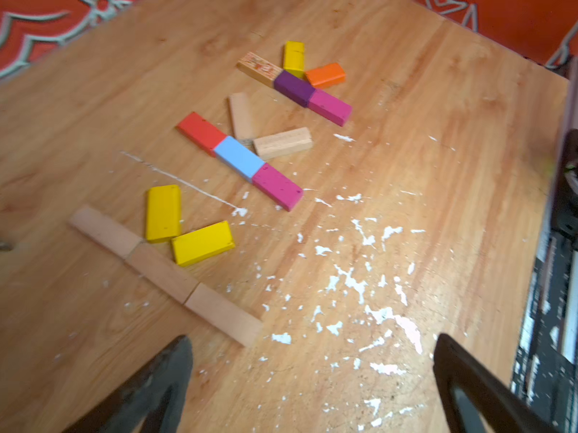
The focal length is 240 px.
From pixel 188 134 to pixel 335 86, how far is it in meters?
0.23

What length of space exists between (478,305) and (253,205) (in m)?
0.29

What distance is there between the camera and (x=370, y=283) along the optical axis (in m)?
0.27

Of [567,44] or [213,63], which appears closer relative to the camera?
[213,63]

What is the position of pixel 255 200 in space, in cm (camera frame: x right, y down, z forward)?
(-4.0, -2.0, 30.7)

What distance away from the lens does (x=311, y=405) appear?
0.24 metres

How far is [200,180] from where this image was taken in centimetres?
31.4

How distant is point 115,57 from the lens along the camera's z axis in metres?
0.38

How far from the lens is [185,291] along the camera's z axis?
0.846 feet

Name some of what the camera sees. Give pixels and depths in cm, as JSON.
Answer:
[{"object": "yellow block", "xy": [203, 243], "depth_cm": 27.4}, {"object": "pale wood stem", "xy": [164, 270], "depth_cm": 26.5}, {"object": "pale diagonal block", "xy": [241, 115], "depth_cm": 33.6}]

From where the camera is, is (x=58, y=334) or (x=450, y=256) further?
(x=450, y=256)

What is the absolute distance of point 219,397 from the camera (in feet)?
0.78

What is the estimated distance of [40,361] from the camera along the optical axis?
0.814 ft

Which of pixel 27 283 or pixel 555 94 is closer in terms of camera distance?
pixel 27 283

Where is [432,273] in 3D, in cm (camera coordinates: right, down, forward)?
(17.3, 6.4, 27.9)

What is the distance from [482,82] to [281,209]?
426 millimetres

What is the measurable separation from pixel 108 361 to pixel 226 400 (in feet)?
0.38

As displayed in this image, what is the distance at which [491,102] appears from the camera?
379 mm
